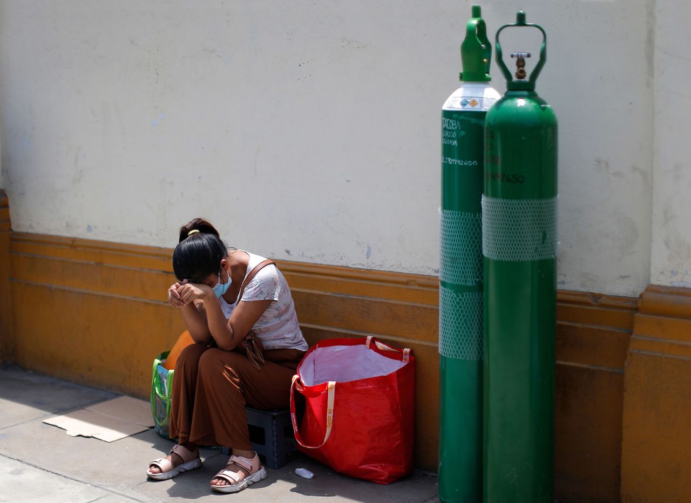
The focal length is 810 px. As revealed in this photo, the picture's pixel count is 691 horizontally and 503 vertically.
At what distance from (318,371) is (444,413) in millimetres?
757

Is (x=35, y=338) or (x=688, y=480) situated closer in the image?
(x=688, y=480)

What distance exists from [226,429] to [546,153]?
186cm

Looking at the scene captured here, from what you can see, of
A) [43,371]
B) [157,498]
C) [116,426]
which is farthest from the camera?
[43,371]

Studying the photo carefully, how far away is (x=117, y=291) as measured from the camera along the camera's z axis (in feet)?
16.4

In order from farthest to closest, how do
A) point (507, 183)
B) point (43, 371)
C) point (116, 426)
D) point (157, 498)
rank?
point (43, 371), point (116, 426), point (157, 498), point (507, 183)

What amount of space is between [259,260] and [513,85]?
1.48 meters

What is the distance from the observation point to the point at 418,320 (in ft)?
12.2

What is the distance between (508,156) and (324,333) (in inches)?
60.9

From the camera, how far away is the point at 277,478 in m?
3.74

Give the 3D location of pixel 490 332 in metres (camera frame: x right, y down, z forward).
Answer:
(0.54, 0.30, 3.03)

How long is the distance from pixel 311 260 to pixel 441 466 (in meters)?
1.26

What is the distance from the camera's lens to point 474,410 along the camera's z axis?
3.24m

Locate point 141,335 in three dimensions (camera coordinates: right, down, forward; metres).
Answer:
(-1.23, 0.51, 4.89)

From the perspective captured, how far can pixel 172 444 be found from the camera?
13.9 ft

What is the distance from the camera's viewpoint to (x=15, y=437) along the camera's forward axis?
4340mm

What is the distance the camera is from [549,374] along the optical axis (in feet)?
10.0

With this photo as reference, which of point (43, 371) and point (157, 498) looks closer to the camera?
point (157, 498)

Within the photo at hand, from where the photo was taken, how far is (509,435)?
303 cm

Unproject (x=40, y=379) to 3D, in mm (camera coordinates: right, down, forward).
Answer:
(-2033, 850, 5422)

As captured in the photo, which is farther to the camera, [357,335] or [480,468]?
[357,335]

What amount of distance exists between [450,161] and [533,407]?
38.8 inches

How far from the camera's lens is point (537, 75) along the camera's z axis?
2.97 metres
